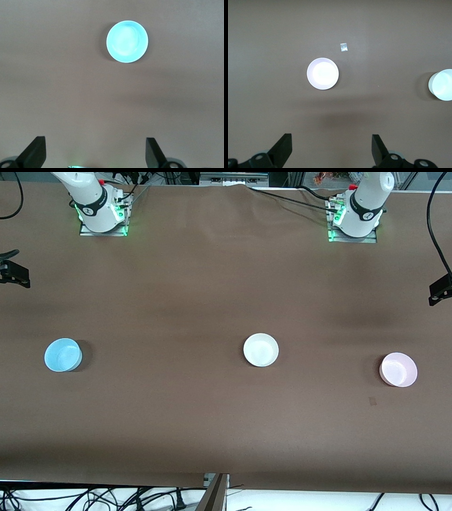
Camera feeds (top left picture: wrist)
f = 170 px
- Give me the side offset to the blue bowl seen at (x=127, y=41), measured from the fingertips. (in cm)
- It comes to 7.3 centimetres right.
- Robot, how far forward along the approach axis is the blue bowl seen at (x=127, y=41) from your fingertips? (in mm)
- Still 380 millimetres.
